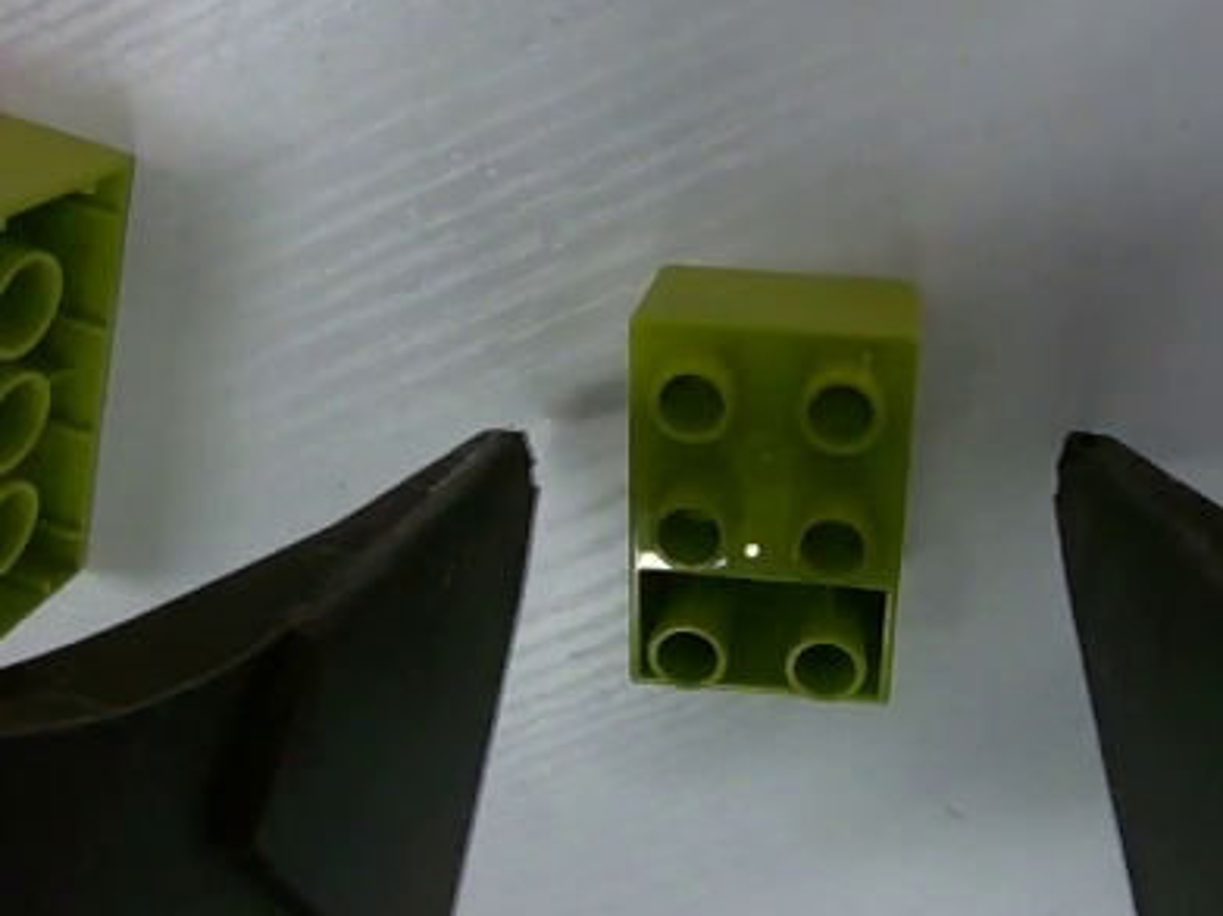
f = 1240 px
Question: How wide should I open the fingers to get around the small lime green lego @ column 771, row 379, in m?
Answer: 0.030 m

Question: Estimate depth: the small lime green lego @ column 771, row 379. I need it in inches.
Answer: 5.2 in

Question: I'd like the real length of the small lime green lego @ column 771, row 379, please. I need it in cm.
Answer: 4.8 cm

